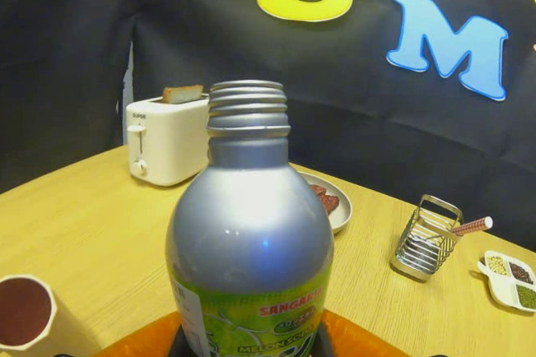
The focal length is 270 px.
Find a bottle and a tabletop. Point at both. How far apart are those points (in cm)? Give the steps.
Bottle: pixel (249, 245), depth ≈ 7.6 cm
Tabletop: pixel (84, 229), depth ≈ 35.2 cm
Offset across the image ≈ 26.0 cm
Depth offset = 35.2 − 7.6 = 27.6 cm
Distance = √(offset across the image² + depth offset²) = √(26.0² + 27.6²) = 37.9 cm
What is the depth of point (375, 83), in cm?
54.8
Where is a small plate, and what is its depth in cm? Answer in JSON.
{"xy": [343, 208], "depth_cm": 41.6}
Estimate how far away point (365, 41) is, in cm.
50.6
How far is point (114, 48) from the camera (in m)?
0.766
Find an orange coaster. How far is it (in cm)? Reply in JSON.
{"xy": [142, 348], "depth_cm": 9.4}
